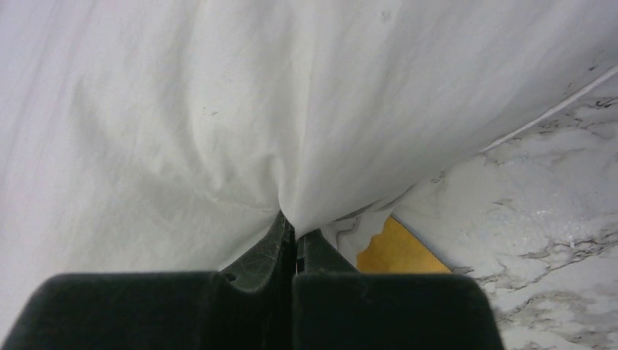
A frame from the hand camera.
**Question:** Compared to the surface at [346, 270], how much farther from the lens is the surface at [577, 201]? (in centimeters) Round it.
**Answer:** 18

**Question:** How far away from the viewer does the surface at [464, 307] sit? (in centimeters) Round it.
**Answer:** 3

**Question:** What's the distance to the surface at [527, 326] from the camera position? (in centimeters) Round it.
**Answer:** 28

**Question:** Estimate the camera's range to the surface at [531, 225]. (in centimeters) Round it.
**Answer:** 27

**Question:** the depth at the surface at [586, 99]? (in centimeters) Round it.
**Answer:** 25

